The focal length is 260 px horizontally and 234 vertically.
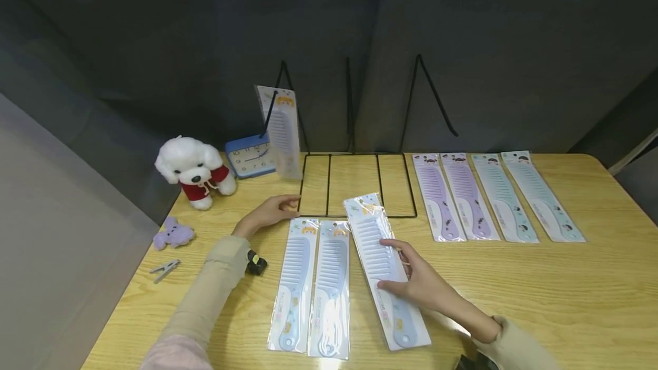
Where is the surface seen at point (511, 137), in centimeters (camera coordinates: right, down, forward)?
(40.7, -11.9, 59.0)

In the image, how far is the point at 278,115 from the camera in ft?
1.45

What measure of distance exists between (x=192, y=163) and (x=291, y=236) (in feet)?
0.83

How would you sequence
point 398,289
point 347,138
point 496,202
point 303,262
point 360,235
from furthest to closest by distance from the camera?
point 347,138, point 496,202, point 303,262, point 360,235, point 398,289

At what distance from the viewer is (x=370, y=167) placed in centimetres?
64.6

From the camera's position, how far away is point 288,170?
58.1 cm

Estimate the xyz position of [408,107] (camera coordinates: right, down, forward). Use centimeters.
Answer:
(16.4, -17.8, 53.5)

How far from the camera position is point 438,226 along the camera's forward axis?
52.5 centimetres

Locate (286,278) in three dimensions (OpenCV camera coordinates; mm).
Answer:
(-78, 192, 474)

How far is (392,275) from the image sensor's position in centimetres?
39.7

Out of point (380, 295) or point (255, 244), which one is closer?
point (380, 295)

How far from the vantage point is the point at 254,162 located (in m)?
0.64

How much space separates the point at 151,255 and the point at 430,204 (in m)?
0.60

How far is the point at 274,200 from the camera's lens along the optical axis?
0.52 metres

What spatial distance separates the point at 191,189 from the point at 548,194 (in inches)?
30.63

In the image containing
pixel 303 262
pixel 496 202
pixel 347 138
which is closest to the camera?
pixel 303 262

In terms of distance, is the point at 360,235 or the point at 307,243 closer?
the point at 360,235

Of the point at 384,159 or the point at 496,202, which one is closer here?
the point at 496,202

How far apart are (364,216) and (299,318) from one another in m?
0.22

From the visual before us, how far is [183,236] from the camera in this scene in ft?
1.71

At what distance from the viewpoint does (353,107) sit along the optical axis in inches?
21.04

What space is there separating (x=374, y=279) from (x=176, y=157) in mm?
420

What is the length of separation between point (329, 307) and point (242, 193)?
1.139ft
